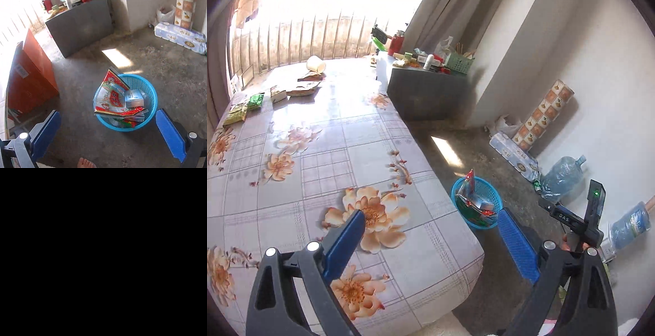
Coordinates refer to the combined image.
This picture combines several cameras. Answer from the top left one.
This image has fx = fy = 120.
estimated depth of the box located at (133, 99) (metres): 0.416
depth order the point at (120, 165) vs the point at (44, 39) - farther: point at (44, 39)
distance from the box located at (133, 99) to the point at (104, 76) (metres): 0.425
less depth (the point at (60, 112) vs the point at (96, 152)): point at (96, 152)
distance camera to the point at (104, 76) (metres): 0.813
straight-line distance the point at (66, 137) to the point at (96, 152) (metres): 0.202
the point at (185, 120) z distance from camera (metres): 0.509
